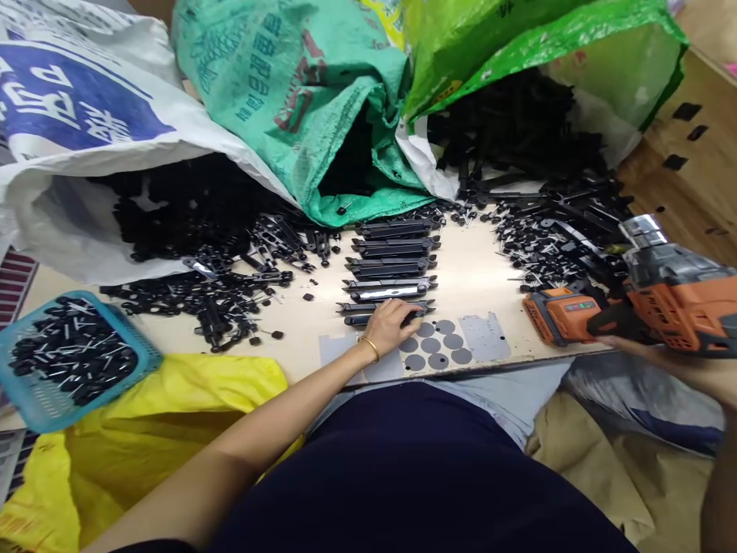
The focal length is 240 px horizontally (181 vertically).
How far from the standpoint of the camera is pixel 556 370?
39.2 centimetres

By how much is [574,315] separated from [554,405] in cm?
71.6

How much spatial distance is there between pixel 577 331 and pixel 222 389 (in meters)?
0.534

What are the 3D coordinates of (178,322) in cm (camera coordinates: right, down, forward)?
(-34.9, 11.4, 48.7)

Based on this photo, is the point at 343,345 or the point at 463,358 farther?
the point at 343,345

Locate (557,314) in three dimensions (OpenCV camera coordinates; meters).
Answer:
(0.277, 0.074, 0.322)

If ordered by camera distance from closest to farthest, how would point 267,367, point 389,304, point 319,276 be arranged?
point 389,304
point 267,367
point 319,276

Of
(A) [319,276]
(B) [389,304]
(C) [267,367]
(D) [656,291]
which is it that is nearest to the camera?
(D) [656,291]

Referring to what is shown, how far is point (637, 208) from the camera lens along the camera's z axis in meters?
0.393

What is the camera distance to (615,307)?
0.246 metres

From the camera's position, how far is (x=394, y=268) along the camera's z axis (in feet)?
1.440

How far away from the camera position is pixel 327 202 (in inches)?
20.30

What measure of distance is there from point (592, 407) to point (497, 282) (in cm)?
86.8

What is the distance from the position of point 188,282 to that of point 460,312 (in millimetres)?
526

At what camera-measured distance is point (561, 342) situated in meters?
0.327

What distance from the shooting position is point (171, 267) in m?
0.494

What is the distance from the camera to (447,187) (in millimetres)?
477

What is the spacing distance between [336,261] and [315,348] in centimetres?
21.5

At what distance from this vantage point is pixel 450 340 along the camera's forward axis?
393mm

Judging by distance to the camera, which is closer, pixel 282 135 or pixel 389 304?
pixel 389 304

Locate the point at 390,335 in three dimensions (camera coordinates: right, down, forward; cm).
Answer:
(3.3, 11.3, 34.4)

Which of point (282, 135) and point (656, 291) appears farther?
point (282, 135)

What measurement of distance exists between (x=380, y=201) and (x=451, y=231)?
16.5 cm
